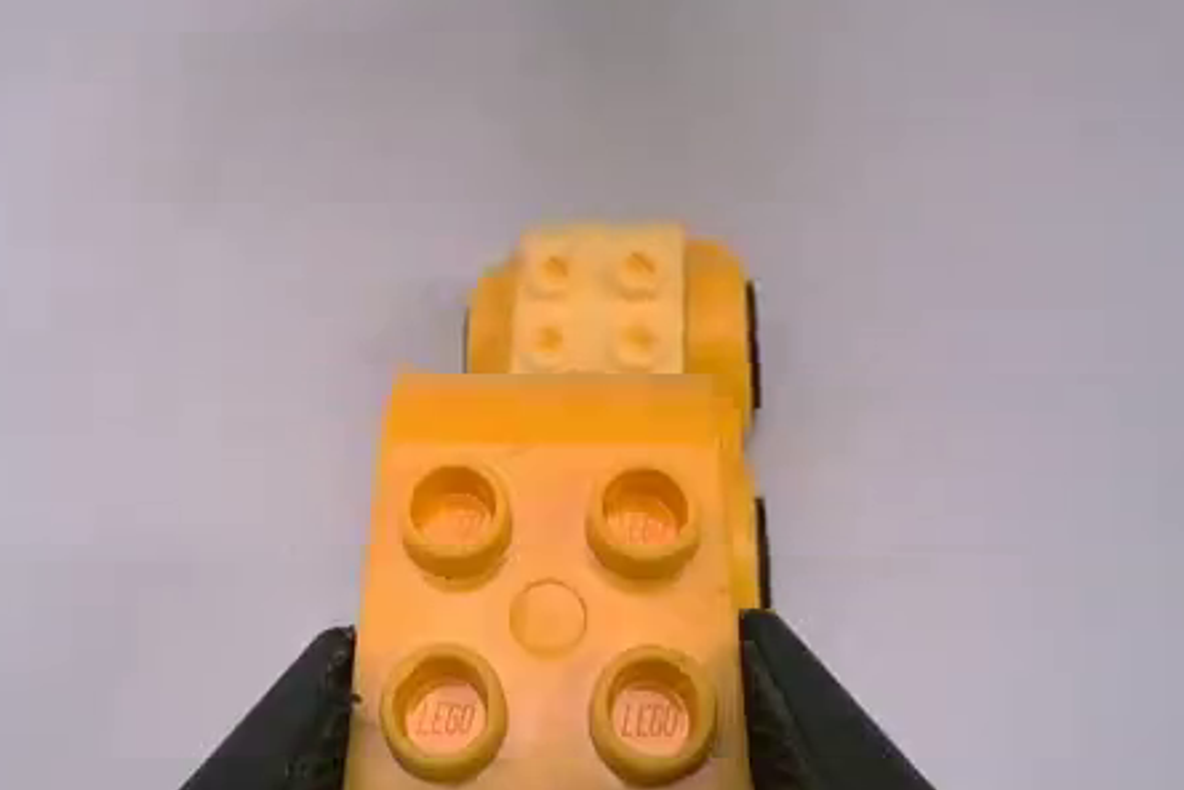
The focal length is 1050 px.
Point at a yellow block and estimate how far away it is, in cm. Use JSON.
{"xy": [548, 743], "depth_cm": 8.0}
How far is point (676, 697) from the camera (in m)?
0.08
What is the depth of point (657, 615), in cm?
8.5
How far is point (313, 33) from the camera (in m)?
0.32
